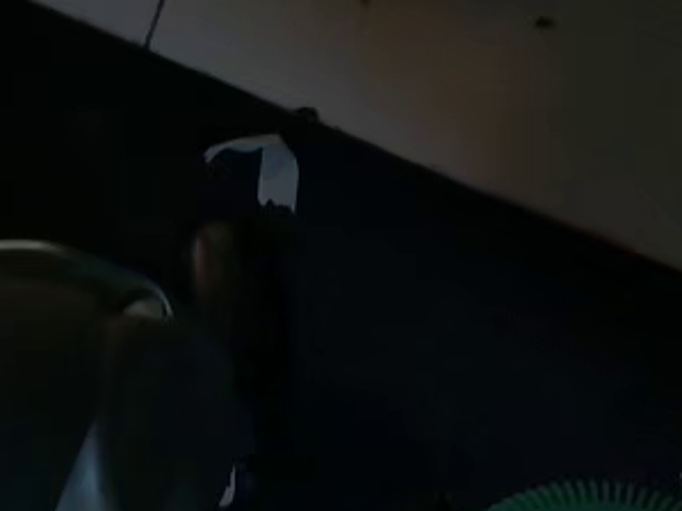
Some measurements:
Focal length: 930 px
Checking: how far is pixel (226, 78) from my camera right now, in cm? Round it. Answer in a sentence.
Pixel (226, 78) lies at roughly 64 cm from the camera.
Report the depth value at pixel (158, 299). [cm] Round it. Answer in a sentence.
The camera sees pixel (158, 299) at a depth of 33 cm.
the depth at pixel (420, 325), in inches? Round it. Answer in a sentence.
Pixel (420, 325) sits 24 in from the camera.
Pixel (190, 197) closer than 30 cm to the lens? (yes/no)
no
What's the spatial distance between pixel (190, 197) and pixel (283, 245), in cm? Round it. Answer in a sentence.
Pixel (190, 197) and pixel (283, 245) sit about 7 cm from each other.
